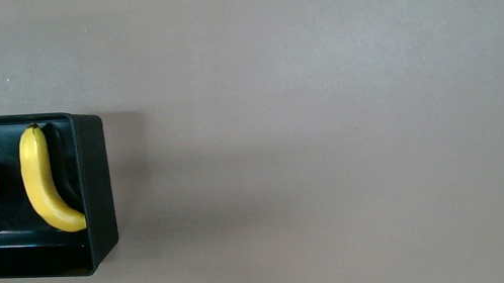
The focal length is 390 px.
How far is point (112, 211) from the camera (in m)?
0.653
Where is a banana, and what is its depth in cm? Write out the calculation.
Position in the image: (47, 202)
Edge pixels: (21, 136), (68, 231)
Apparent size = sqrt((68 - 21)^2 + (231 - 136)^2) = 106 px
Real size ≈ 16.7 cm
Depth = focal length * real size / apparent size = 390 * 16.7 / 106 = 61.4 cm
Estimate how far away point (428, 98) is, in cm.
59.7
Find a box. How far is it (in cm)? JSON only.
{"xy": [2, 240], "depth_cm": 68.8}
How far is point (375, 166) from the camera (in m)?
0.623
